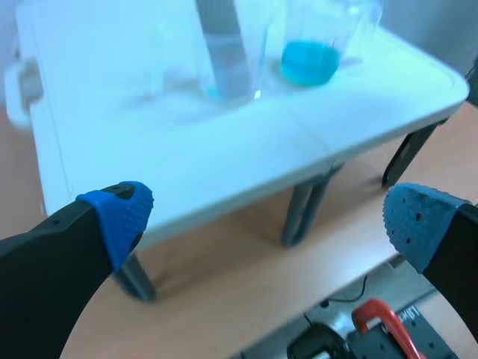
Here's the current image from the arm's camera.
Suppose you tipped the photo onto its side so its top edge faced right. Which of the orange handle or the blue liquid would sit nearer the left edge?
the orange handle
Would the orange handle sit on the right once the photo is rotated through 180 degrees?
no
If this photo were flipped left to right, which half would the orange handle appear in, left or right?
left
